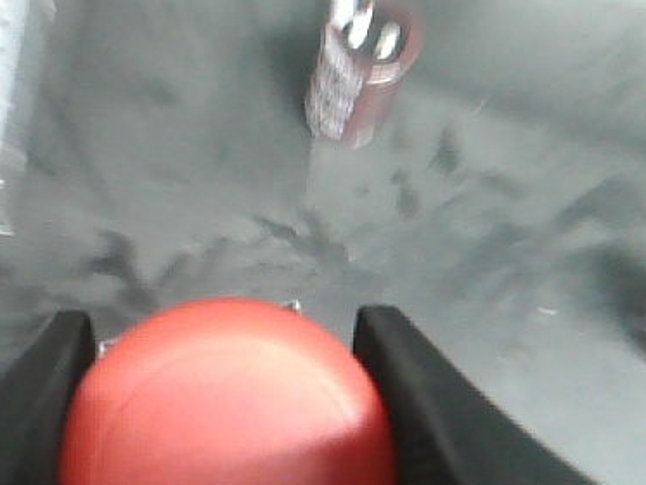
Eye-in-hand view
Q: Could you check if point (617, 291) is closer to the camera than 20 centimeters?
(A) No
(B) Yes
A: A
